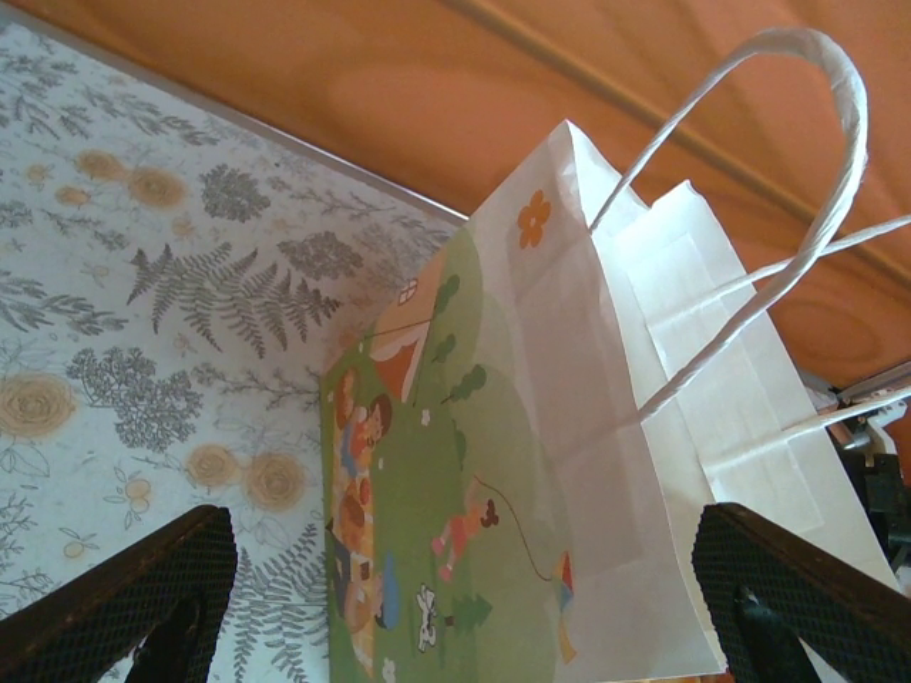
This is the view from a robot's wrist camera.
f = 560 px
- gripper pushed 23mm where it points... still short of the white loop handle @ (807, 43)? Yes or no?
- yes
- fingers to the bag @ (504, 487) how far
Measure in mm. No need to be exact.
- 130mm
- Aligning with the white loop handle @ (807, 43). Lateral correction? Vertical correction (mm)? No need to be exact.
- right by 66mm, up by 76mm
